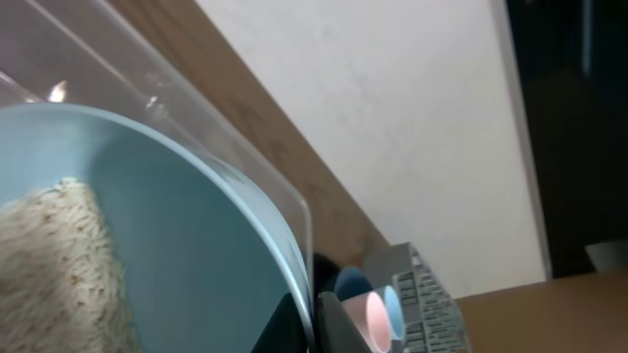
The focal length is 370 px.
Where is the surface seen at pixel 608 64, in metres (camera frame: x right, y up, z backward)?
(0.472, 0.180, -0.595)

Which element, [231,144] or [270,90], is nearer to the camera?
[231,144]

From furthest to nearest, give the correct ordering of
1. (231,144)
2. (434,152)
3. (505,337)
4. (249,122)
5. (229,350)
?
(505,337), (434,152), (249,122), (231,144), (229,350)

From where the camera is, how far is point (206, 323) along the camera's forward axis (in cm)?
12.2

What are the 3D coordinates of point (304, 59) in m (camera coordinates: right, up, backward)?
(-0.014, 0.177, -0.562)

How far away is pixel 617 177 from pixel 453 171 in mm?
386

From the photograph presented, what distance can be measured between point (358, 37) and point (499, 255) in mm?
786

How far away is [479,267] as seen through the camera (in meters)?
1.065

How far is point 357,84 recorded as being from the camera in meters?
0.596

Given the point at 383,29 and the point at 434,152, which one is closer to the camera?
the point at 383,29

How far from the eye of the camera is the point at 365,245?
0.805m

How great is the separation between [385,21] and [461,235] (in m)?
0.619

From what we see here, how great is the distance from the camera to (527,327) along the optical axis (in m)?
1.092

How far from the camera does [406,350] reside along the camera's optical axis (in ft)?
2.067

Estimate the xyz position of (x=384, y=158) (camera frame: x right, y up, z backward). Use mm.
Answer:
(138, 34, -726)

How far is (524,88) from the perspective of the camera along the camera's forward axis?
61.5cm

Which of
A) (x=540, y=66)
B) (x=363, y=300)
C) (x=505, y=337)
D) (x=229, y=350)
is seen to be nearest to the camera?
(x=229, y=350)

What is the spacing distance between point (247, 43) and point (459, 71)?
1.077 ft

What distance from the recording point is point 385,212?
0.860 meters

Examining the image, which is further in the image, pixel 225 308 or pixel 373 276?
pixel 373 276

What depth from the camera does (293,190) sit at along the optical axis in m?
0.360

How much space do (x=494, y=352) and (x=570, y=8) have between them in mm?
967
